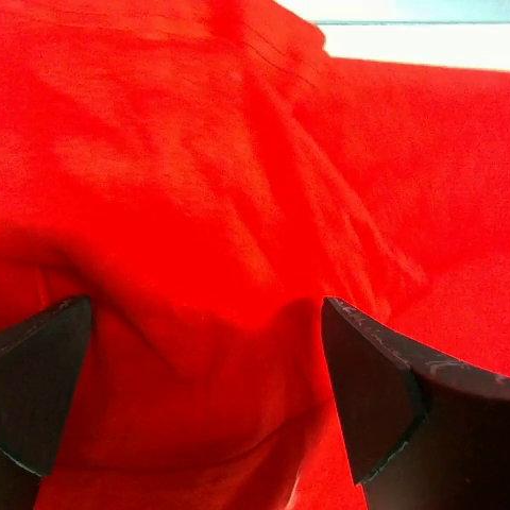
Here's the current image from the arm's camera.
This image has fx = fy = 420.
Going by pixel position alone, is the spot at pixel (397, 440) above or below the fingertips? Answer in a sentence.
In the photo, the spot at pixel (397, 440) is below the fingertips.
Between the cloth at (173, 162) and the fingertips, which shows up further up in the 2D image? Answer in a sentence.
In the 2D image, the cloth at (173, 162) appears further up.
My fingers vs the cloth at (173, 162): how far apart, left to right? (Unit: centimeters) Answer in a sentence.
The lateral move that lines the hand up with the cloth at (173, 162) is 1.1 cm left.
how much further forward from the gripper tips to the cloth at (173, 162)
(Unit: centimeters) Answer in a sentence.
Along the tool axis, the cloth at (173, 162) sits beyond the tool tip by 4.3 cm.
